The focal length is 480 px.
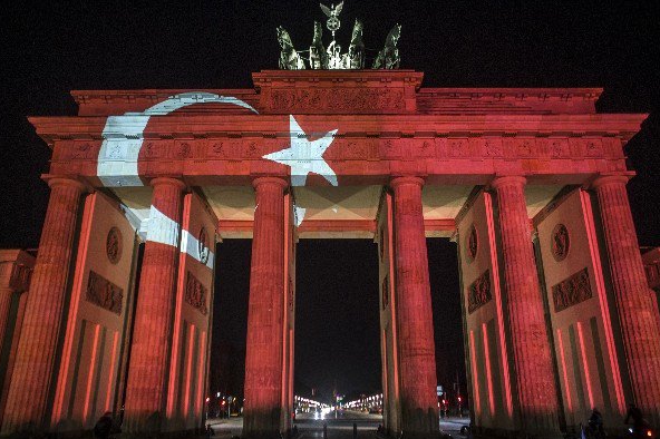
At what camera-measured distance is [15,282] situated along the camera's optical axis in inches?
947

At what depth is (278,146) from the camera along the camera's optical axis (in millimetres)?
21269

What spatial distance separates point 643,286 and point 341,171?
42.7 ft

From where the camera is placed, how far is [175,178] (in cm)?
2098

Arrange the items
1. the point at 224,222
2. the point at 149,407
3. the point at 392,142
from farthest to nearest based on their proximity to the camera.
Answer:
1. the point at 224,222
2. the point at 392,142
3. the point at 149,407

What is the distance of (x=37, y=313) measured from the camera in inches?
733

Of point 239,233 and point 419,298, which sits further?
point 239,233

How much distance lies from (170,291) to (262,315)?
159 inches

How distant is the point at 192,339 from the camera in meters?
22.7

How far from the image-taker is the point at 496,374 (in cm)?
2104

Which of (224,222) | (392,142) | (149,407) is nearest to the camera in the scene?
(149,407)

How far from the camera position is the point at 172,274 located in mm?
19863

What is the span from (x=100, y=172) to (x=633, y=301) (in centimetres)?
2255

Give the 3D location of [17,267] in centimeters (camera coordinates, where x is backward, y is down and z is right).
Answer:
(-2418, 245, -1580)

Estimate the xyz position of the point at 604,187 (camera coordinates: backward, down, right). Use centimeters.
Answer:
(-2075, -137, 1183)

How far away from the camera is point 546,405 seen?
58.3ft

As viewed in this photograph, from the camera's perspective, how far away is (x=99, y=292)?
21.9 metres

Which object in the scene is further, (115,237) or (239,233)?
(239,233)

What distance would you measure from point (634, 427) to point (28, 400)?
2105 cm

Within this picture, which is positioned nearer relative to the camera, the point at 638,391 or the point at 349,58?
the point at 638,391

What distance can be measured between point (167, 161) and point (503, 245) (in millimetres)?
14968

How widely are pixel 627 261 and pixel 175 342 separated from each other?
1889 cm

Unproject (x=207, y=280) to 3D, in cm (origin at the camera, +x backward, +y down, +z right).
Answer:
(-2553, 324, -651)
